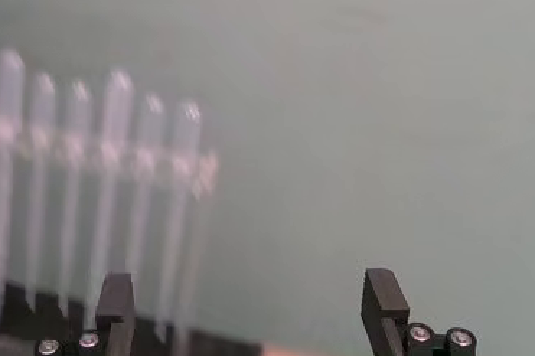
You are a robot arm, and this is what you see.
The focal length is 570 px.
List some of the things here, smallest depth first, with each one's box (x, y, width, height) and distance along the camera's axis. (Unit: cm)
- clear plastic test tube: [84, 71, 49, 258], 34.4 cm
- clear plastic test tube: [125, 95, 39, 189], 34.6 cm
- clear plastic test tube: [56, 82, 36, 235], 34.9 cm
- clear plastic test tube: [25, 74, 30, 236], 35.5 cm

